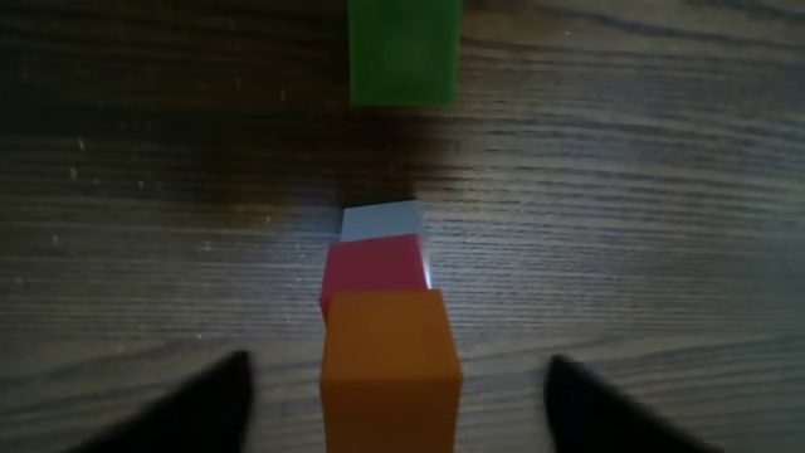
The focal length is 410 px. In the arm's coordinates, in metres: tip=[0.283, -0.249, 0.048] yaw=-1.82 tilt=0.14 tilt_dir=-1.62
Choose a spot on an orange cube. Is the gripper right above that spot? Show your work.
Orange cube: at (390, 364)
Where the gripper would land: (394, 378)
Gap right in the picture ≈ -0.001 m
Gap up in the picture ≈ 0.017 m
Picture right, in the arm's axes = (cos(yaw), sin(yaw)) = (cos(-1.82), sin(-1.82)) = (-0.247, -0.969)
Picture up, in the arm's axes = (-sin(yaw), cos(yaw)) = (0.969, -0.247)
Move = gap right * picture right + gap up * picture up = -0.001 * (-0.247, -0.969) + 0.017 * (0.969, -0.247) = (0.017, -0.003) m
New position = tip + move = (0.283, -0.249) + (0.017, -0.003) = (0.300, -0.252) m
Length of the move = sqrt(0.017^2 + (-0.003)^2) = 0.017 m
Lined up (within 0.02 m)? 0.017 < 0.02, so yes
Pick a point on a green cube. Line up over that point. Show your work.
Green cube: at (404, 30)
Where the gripper would land: (394, 378)
Gap right in the picture ≈ 0.006 m
Gap up in the picture ≈ 0.075 m
Picture right, in the arm's axes = (cos(yaw), sin(yaw)) = (cos(-1.82), sin(-1.82)) = (-0.247, -0.969)
Picture up, in the arm's axes = (-sin(yaw), cos(yaw)) = (0.969, -0.247)
Move = gap right * picture right + gap up * picture up = 0.006 * (-0.247, -0.969) + 0.075 * (0.969, -0.247) = (0.071, -0.024) m
New position = tip + move = (0.283, -0.249) + (0.071, -0.024) = (0.354, -0.273) m
Length of the move = sqrt(0.071^2 + (-0.024)^2) = 0.075 m
Lined up before moving (within 0.02 m)? 0.075 >= 0.02, so no
